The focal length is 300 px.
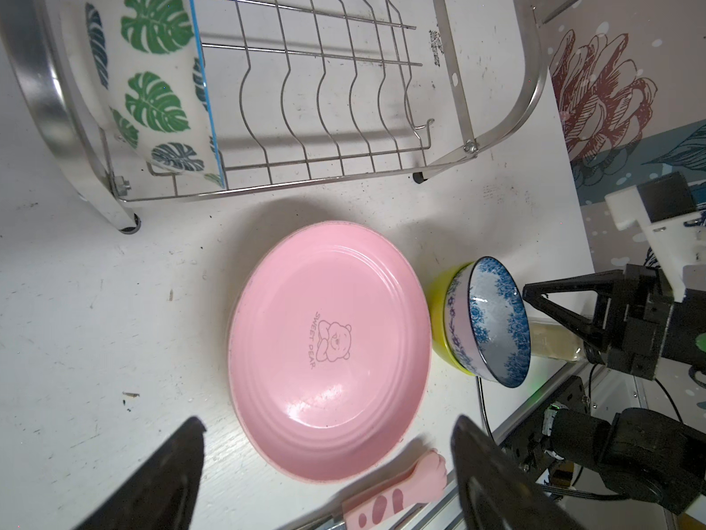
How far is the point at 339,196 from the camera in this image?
0.315 m

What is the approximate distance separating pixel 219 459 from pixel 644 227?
38.5 centimetres

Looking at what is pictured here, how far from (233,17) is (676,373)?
34.84 inches

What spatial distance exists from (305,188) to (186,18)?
0.190m

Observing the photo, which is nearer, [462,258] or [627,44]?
[462,258]

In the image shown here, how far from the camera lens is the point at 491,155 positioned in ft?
1.505

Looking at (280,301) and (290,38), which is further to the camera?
(290,38)

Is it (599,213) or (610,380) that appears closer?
(610,380)

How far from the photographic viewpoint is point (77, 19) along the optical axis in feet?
0.359

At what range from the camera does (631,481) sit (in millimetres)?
363

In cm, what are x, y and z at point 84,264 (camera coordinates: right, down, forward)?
(-19.4, 0.0, 19.9)

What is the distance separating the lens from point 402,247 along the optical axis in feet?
1.169

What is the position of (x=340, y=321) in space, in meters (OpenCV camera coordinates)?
(-0.014, 0.049, 0.282)

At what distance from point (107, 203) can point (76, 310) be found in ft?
0.317

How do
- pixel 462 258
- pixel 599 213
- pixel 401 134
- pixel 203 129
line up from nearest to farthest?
1. pixel 203 129
2. pixel 401 134
3. pixel 462 258
4. pixel 599 213

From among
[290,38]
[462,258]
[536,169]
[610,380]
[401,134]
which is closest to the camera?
[290,38]

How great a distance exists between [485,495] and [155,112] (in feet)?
0.558

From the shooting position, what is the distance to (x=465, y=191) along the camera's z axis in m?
0.423

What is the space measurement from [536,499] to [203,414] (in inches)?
9.48

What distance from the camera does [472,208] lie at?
428 mm

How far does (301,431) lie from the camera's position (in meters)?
0.250

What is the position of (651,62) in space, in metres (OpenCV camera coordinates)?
(0.475, -0.305, 0.520)

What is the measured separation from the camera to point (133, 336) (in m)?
0.212
